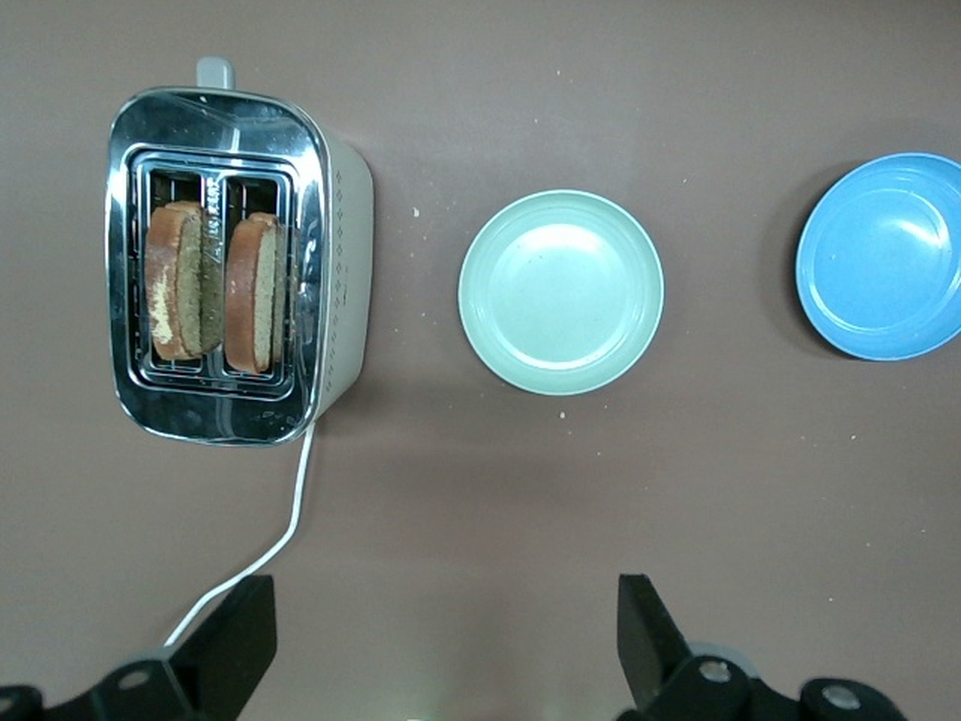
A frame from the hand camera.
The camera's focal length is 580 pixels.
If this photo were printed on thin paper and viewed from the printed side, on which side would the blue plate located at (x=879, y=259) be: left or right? Right
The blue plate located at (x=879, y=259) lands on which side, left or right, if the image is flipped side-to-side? Left
